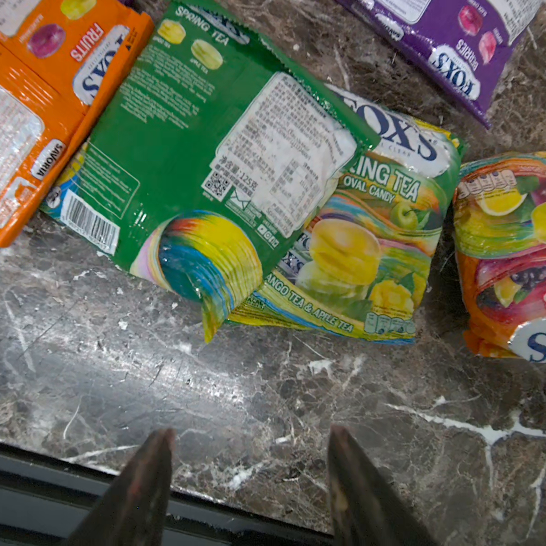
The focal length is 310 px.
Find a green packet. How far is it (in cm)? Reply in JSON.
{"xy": [193, 186], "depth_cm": 14.6}
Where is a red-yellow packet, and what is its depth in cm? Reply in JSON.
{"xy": [545, 292], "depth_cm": 20.1}
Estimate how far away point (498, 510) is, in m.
0.254
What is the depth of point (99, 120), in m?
0.159
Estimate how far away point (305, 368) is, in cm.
21.4
